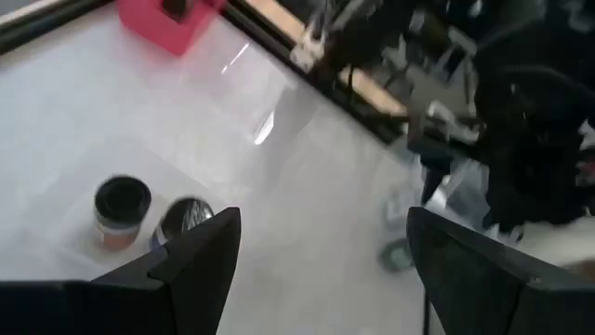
Measure the sideways offset of the small round jar located at (123, 195) from the jaws.
(A) right by 166 mm
(B) left by 166 mm
B
How far in front of the tool tip does the small round jar located at (123, 195) sit along the gripper's pointing direction, ignoring sideways offset?
(A) 241 mm
(B) 143 mm
(C) 408 mm
B
